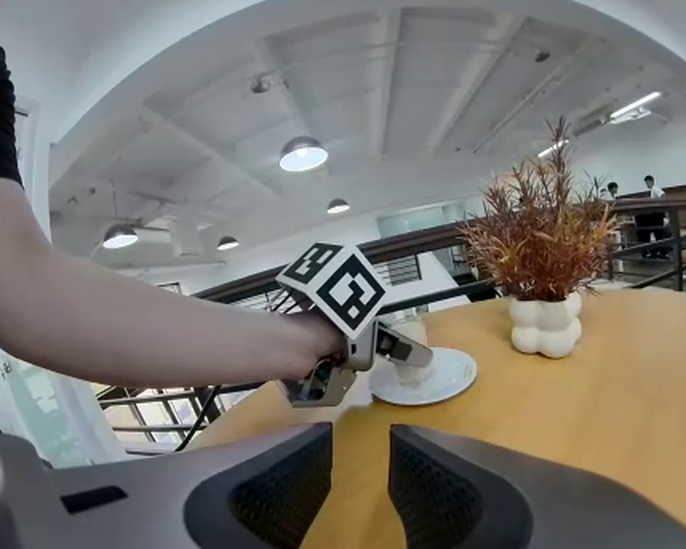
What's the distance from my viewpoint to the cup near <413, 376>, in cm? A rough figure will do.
Around 29 centimeters
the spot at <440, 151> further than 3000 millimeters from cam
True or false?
True
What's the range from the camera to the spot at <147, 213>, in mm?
Around 4135 millimeters
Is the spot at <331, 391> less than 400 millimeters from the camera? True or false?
True
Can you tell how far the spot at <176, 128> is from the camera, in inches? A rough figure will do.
Around 113 inches
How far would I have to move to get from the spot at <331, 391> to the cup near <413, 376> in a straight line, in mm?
Around 118 millimeters
